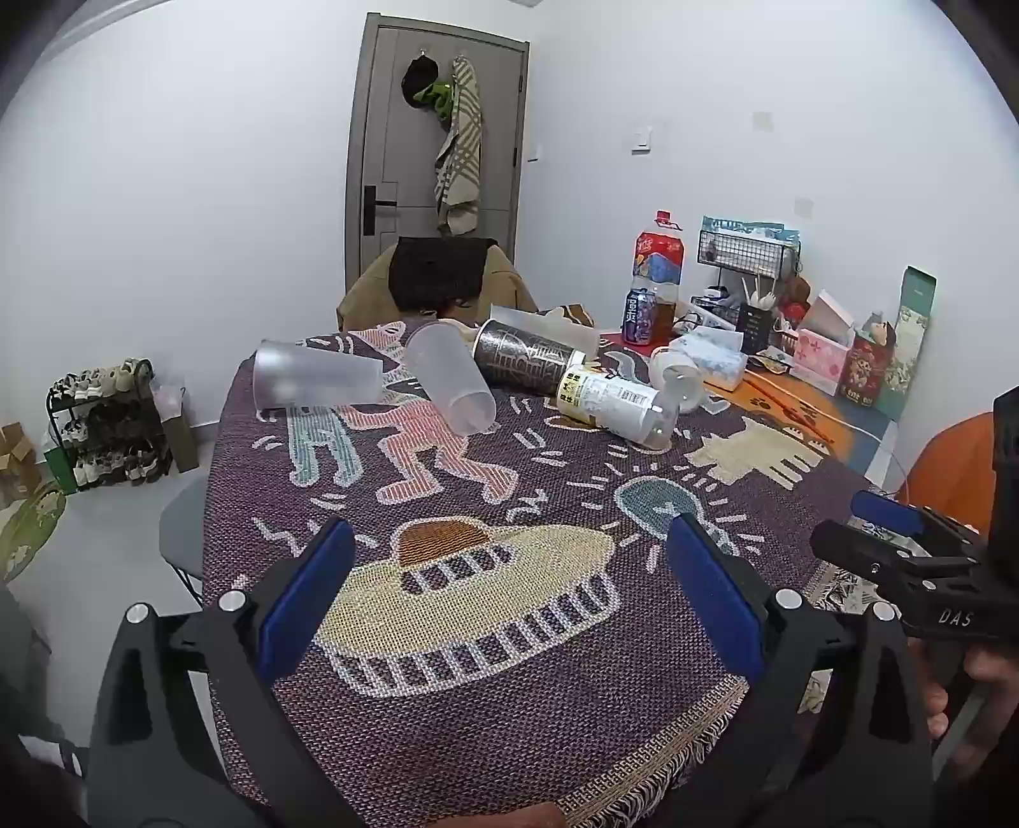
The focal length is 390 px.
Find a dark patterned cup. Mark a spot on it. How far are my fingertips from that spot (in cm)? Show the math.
Where the fingertips would meet: at (508, 511), depth ≈ 13.1 cm
Dark patterned cup: at (528, 357), depth ≈ 48.8 cm
Forward = object depth − fingertip depth = 48.8 − 13.1 = 35.7 cm
Right of the fingertips ≈ 2.4 cm
Down from the fingertips ≈ -9.9 cm
Total distance = √(forward² + right² + down²) = √(35.7² + 2.4² + (-9.9)²) = 37.1 cm
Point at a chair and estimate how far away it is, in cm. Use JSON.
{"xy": [369, 296], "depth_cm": 109.9}
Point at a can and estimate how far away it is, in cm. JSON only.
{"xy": [639, 316], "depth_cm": 76.2}
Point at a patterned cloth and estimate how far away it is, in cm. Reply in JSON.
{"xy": [510, 637], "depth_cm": 20.7}
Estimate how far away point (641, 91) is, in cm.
105.0
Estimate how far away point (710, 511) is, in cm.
32.0
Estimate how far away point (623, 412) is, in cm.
40.1
